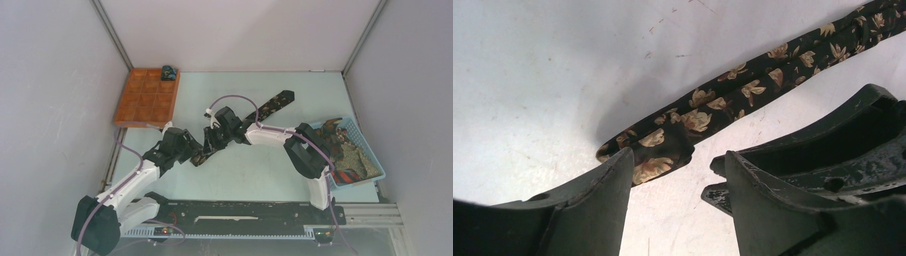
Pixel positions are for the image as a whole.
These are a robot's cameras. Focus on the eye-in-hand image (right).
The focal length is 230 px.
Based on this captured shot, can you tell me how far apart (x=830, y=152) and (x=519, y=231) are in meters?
0.16

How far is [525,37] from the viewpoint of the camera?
147 mm

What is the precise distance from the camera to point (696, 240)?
28.4 cm

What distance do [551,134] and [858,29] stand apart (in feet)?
1.35

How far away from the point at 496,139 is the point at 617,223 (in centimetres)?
10.8

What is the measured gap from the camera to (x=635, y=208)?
0.23 meters

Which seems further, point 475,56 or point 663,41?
point 663,41

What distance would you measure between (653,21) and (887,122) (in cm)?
17.3

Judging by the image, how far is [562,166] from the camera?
0.18m

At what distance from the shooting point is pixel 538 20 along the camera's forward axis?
0.15 metres

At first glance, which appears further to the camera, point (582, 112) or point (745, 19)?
point (745, 19)

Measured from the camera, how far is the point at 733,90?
0.800 feet

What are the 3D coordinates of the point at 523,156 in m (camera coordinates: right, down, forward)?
(-0.113, 0.020, 0.163)

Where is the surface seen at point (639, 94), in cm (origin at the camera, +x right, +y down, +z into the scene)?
(-3.5, -2.9, 19.7)

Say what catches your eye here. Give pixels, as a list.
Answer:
- tie [752, 90]

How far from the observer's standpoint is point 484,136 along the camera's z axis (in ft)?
0.49

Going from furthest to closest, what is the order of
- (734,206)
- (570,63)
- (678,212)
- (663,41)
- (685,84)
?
1. (678,212)
2. (685,84)
3. (663,41)
4. (570,63)
5. (734,206)

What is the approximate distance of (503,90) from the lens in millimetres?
148
